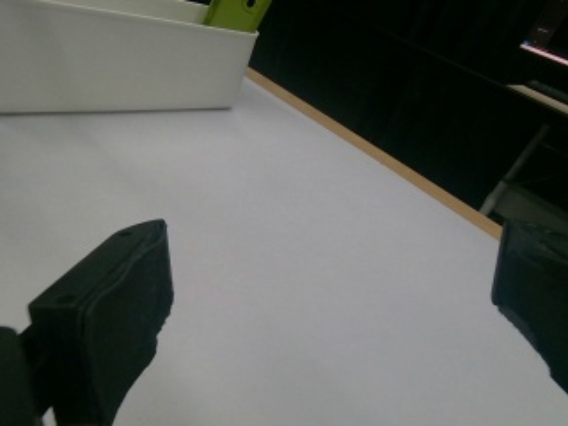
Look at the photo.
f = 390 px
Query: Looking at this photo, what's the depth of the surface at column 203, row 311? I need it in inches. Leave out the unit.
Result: 8.8
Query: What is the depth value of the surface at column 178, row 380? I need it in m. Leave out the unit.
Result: 0.186
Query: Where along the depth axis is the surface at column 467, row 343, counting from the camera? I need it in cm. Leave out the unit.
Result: 26.9
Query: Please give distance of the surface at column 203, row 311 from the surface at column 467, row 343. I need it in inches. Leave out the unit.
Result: 7.3
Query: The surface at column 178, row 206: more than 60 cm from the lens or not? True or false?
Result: False
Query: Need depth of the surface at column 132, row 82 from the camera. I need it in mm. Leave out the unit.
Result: 374
